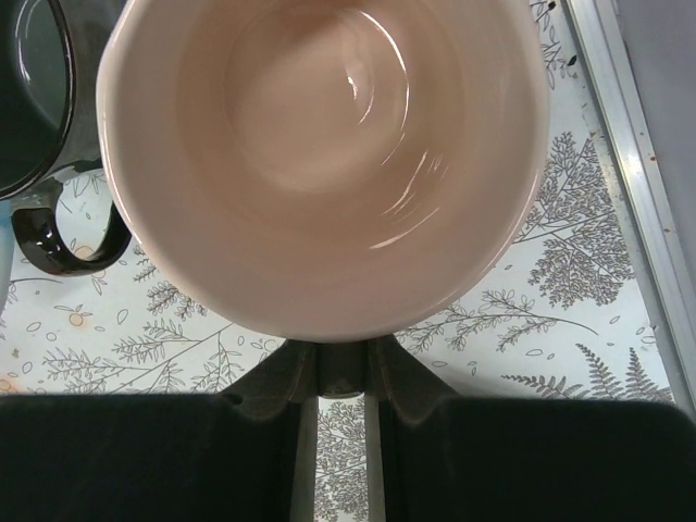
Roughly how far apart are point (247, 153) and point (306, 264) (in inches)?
1.61

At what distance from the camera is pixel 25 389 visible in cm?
26.9

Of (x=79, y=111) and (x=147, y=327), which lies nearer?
(x=79, y=111)

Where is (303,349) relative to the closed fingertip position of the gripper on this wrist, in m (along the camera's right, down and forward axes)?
(-0.010, 0.002, -0.044)

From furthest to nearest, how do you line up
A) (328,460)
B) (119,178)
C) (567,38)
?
(328,460)
(567,38)
(119,178)

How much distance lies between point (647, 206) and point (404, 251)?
6.31 inches

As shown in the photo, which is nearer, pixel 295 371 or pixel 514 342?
pixel 295 371

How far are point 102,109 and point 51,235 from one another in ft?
0.28

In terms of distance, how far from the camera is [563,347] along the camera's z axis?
0.23 m

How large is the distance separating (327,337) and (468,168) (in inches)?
2.18

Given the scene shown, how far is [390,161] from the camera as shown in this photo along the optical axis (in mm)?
130

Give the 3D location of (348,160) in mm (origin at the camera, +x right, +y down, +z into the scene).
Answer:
(0, -33, 133)

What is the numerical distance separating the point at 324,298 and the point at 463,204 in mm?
42

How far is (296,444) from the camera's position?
0.06 metres

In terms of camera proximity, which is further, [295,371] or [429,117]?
[429,117]

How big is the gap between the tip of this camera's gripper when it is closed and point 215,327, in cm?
12.0

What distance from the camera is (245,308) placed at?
3.91 inches

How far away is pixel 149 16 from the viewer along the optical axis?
81mm

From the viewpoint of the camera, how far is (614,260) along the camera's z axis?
211 mm

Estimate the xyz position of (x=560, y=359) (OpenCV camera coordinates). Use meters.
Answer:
(0.116, 0.051, 0.232)

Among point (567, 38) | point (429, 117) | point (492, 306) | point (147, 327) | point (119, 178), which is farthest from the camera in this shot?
point (147, 327)

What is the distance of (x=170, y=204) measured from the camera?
99mm

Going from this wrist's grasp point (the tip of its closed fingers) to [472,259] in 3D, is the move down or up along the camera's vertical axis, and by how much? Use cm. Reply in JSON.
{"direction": "up", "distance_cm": 2.1}

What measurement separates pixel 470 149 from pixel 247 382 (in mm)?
77

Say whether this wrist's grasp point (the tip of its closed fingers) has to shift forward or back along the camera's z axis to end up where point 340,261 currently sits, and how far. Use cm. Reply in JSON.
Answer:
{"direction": "back", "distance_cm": 3.4}

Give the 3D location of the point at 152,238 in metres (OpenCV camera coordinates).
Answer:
(-0.043, -0.006, 0.092)

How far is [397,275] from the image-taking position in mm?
108
